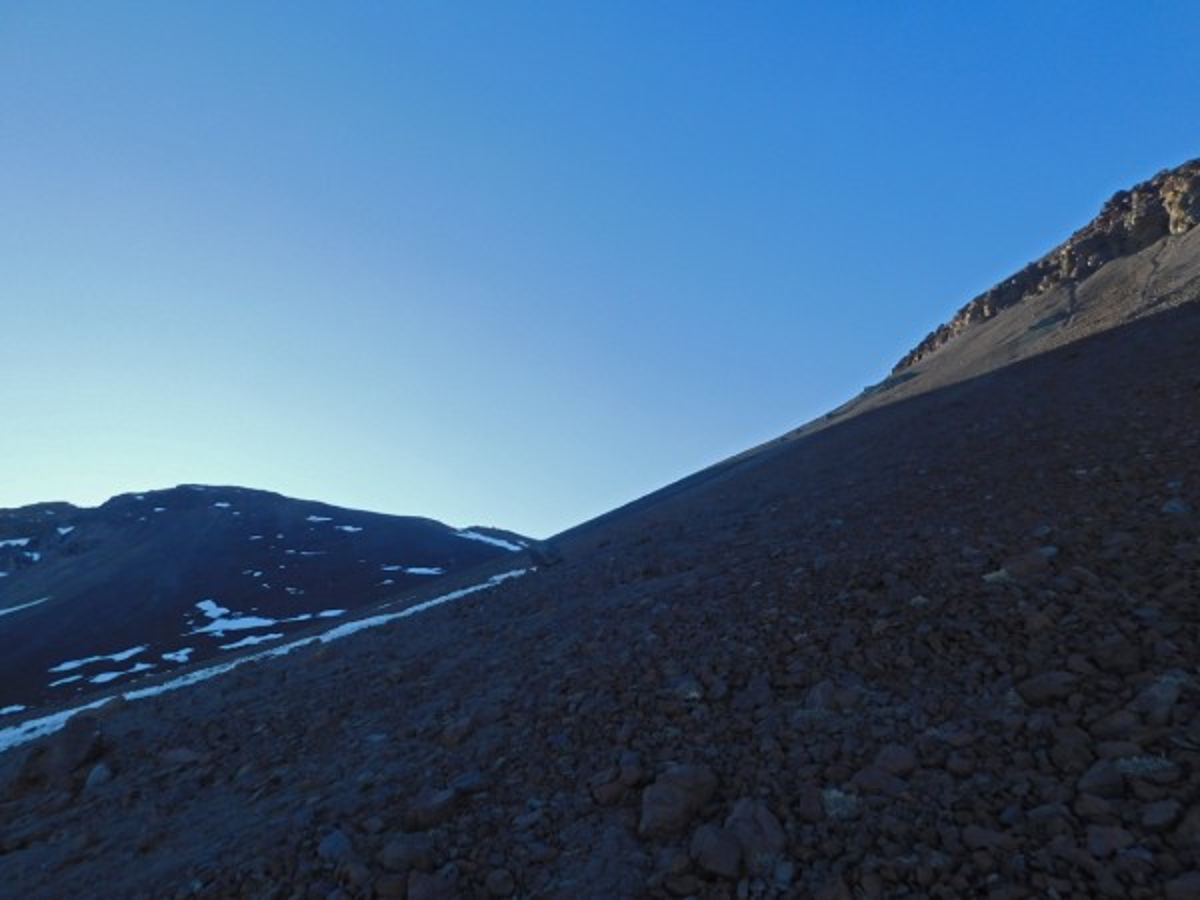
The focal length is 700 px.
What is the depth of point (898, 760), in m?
4.859
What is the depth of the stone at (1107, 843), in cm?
365.8
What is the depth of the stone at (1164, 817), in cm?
372.1
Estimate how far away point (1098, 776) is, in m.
4.102
